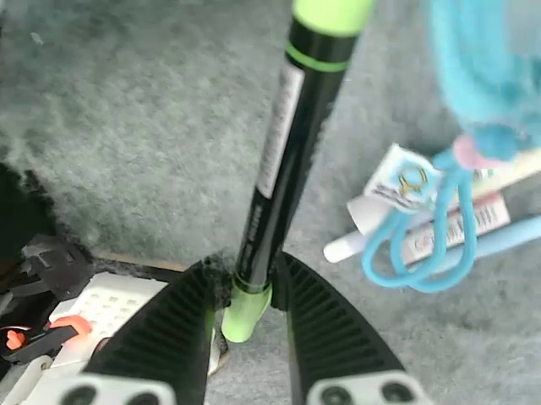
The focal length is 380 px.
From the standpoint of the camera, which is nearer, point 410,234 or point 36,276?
point 410,234

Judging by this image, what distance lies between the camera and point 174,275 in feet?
0.789

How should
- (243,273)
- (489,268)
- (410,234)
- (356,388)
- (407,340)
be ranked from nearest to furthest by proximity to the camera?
(356,388)
(243,273)
(410,234)
(489,268)
(407,340)

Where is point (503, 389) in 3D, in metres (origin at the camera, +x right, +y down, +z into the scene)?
(0.167, 0.139, 0.283)

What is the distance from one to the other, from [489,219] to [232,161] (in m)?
0.136

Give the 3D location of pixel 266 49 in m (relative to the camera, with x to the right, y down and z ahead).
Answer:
(-0.005, -0.070, 0.174)

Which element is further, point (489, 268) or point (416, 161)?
point (489, 268)

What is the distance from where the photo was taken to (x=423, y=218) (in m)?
0.200

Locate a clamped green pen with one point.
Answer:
[283, 161]

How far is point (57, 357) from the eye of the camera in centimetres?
22.4

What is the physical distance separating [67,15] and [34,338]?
0.180m

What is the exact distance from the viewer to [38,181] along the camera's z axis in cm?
21.1

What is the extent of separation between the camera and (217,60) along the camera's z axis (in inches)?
6.96

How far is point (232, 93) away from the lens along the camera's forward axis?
0.184 metres

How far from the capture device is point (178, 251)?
23.1 cm

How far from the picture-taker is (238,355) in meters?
0.269

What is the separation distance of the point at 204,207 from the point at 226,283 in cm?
10.0

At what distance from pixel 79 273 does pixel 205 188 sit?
10.3cm
